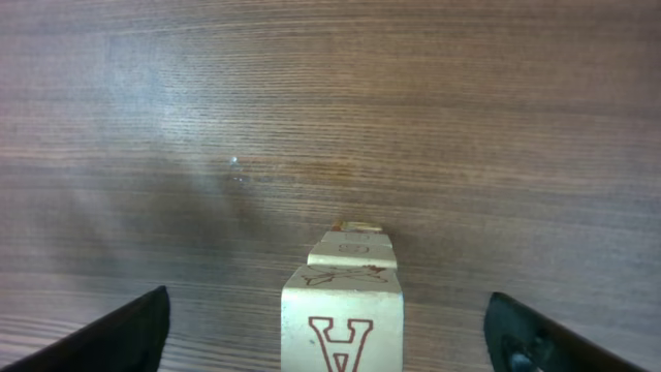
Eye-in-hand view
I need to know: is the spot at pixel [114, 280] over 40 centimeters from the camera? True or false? False.
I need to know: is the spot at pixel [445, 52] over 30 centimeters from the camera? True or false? False.
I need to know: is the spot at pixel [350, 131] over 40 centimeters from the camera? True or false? False.
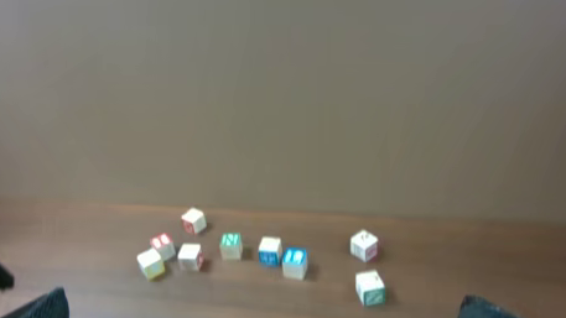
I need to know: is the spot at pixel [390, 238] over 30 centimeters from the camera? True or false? True.
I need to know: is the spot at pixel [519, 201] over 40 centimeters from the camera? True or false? True.
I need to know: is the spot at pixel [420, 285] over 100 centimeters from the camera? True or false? False.
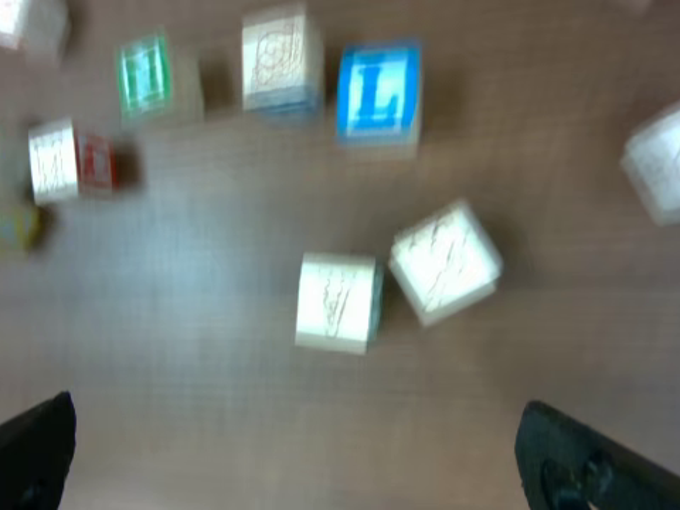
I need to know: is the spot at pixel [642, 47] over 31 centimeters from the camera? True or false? False.
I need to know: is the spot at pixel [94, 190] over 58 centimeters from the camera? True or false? False.
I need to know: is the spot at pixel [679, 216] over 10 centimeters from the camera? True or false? True.
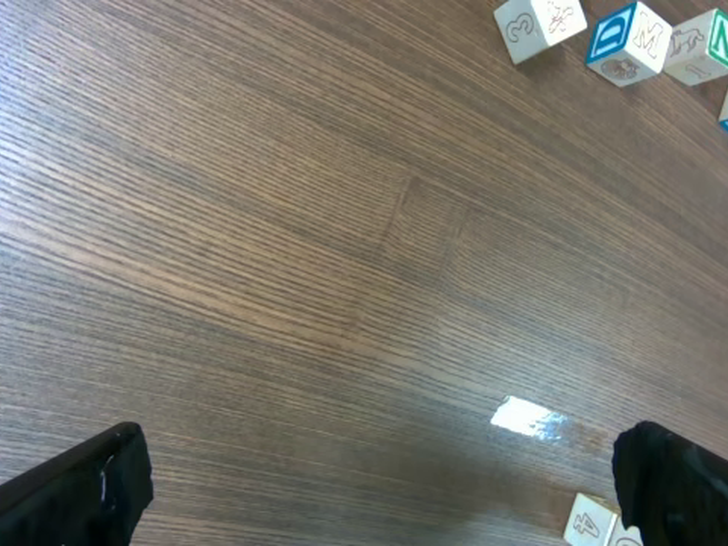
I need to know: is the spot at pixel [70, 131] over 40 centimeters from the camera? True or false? False.
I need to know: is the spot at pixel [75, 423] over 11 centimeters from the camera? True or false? True.
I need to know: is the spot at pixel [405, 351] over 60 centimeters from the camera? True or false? False.
